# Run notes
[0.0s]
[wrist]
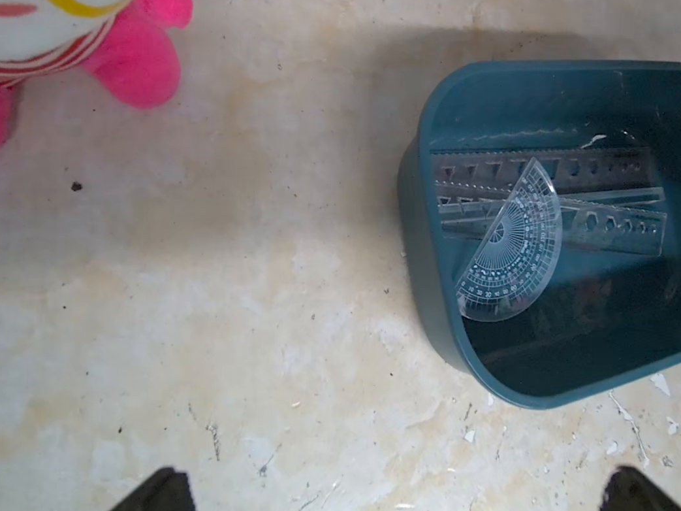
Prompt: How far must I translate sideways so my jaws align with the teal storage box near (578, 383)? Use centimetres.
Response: 8.8 cm right, roughly.

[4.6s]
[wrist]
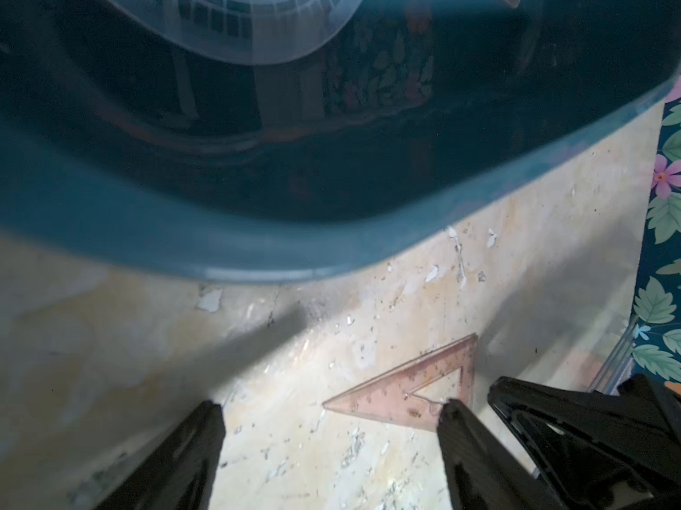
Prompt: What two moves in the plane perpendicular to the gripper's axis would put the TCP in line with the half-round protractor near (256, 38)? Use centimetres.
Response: That's 2.3 cm left and 9.9 cm up.

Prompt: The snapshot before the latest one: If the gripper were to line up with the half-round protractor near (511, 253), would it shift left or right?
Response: Right for the half-round protractor near (511, 253).

